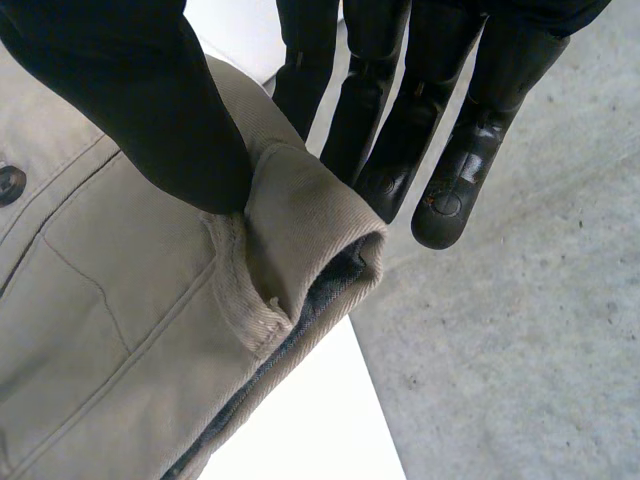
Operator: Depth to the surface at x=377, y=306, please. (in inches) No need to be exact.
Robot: Roughly 30 in.
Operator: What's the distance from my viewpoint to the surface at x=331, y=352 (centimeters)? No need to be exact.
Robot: Roughly 70 cm.
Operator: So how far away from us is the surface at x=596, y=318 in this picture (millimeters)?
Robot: Roughly 572 mm.
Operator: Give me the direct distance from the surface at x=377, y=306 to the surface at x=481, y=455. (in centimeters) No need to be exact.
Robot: Roughly 29 cm.
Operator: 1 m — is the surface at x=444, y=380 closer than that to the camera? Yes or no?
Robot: Yes.
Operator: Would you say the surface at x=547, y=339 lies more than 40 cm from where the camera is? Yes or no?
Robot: Yes.
